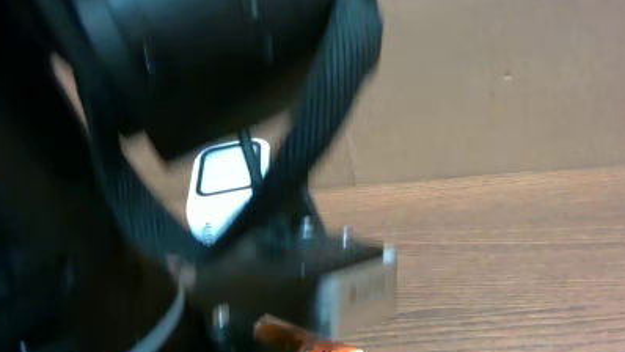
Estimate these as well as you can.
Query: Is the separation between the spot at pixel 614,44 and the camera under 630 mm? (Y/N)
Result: Y
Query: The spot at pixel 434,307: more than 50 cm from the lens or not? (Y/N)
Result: N
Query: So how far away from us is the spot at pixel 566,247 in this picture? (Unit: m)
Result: Roughly 0.427 m from the viewpoint.
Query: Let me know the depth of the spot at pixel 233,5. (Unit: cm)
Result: The camera is 9.7 cm from the spot at pixel 233,5.
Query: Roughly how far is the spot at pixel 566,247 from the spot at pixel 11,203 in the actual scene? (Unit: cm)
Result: I'd say 43.4 cm.
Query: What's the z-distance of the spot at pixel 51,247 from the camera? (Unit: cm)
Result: Roughly 10.5 cm from the viewpoint.
